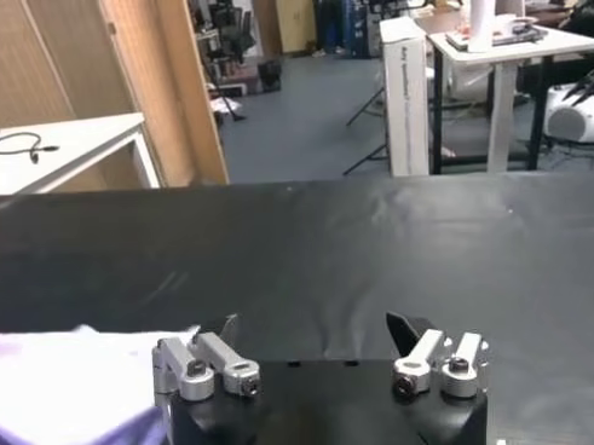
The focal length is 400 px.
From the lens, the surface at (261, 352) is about 1.1 feet away.
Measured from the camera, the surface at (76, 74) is 6.7 feet away.
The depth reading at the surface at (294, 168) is 9.2 feet.
